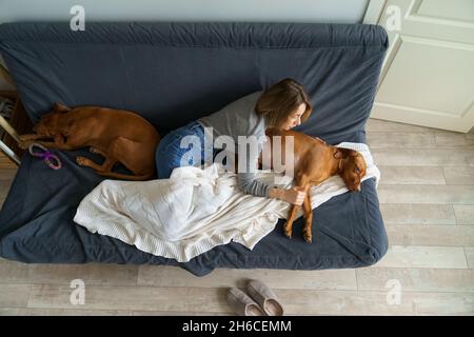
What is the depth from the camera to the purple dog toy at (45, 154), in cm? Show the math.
Opposite edges: (29, 145), (61, 167)
True size across the line of sight ≈ 19.7 cm
Size in pixels = √((61 − 29)² + (167 − 145)²) = 39 px
Focal length ≈ 360 px
Depth = focal length × true size ÷ size in pixels = 360 × 19.7 ÷ 39 = 181.8 cm
